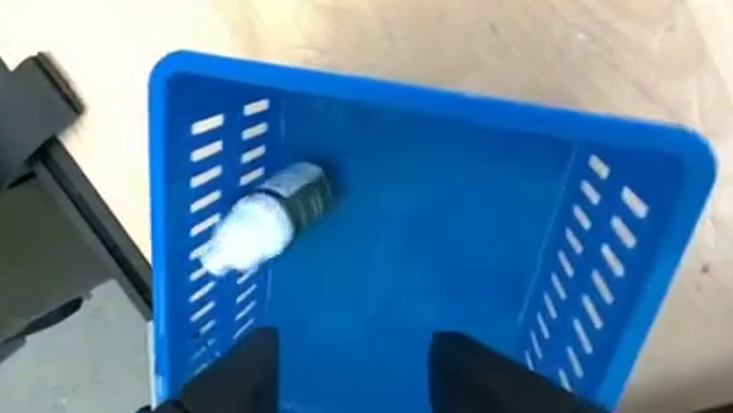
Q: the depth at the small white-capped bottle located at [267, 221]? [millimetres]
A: 157 millimeters
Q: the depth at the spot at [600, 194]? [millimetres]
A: 151 millimeters
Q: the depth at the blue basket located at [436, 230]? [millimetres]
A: 190 millimeters
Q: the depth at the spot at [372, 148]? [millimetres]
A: 184 millimeters
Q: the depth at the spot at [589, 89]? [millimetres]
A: 166 millimeters
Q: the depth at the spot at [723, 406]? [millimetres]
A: 189 millimeters
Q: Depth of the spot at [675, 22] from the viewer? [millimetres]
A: 156 millimeters
